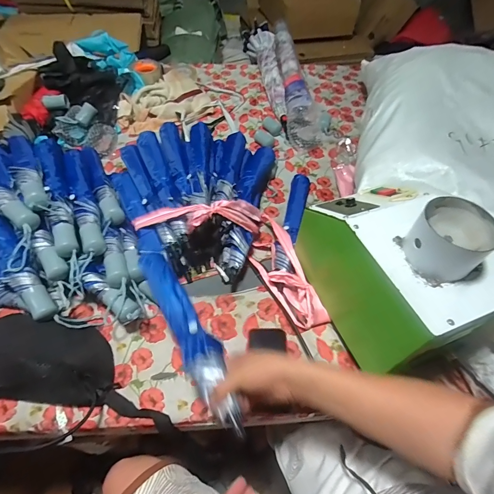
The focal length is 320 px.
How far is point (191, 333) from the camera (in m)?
0.477
